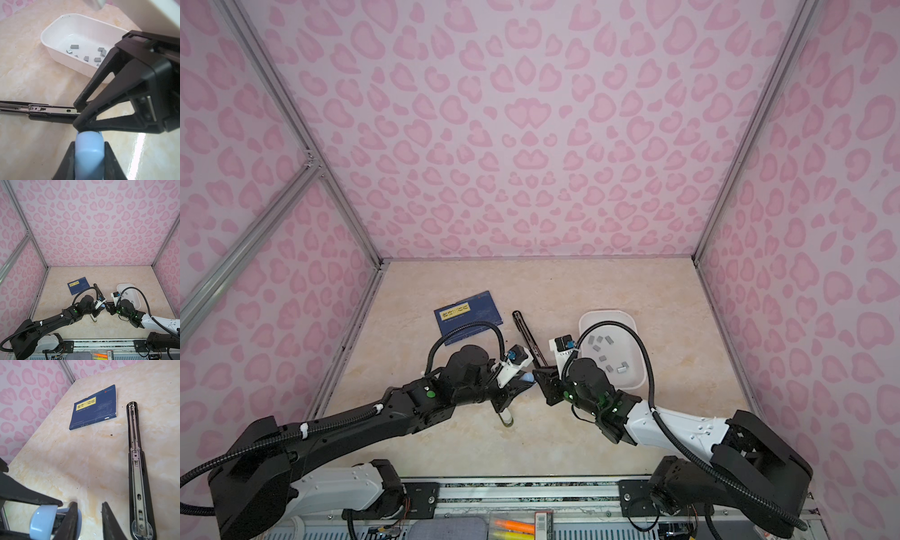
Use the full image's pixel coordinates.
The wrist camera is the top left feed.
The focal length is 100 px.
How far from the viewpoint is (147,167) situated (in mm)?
197

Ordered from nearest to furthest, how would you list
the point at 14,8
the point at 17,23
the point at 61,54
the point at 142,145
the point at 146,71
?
the point at 146,71
the point at 142,145
the point at 61,54
the point at 17,23
the point at 14,8

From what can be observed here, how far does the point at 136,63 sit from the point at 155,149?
22.1 cm

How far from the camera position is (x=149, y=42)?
0.260 feet

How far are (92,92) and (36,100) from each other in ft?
0.632

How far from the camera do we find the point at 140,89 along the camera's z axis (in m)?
0.067

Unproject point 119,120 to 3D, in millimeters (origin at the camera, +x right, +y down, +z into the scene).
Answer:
(30, 28, 100)

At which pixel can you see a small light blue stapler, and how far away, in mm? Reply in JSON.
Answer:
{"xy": [90, 155], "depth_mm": 72}

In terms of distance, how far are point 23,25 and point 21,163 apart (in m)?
0.448

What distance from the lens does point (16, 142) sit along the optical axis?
0.209 metres

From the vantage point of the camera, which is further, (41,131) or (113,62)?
(41,131)

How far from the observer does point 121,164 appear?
0.197m

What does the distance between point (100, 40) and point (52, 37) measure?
0.156 meters

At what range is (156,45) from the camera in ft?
0.244

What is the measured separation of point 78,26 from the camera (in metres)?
0.348

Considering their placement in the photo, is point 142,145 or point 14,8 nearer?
point 142,145

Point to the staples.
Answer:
(86, 58)

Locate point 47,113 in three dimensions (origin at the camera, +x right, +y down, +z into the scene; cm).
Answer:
(-9.1, 4.8, 21.4)

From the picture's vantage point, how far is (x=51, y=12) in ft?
1.491
